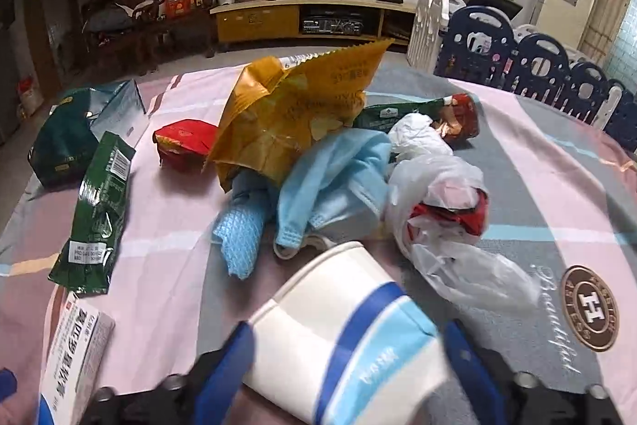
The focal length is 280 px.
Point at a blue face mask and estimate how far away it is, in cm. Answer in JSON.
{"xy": [333, 192], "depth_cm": 15.6}
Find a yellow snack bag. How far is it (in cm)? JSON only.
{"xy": [285, 105], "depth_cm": 12.6}
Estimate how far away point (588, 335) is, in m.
0.16
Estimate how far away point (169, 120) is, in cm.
25.4
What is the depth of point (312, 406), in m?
0.10
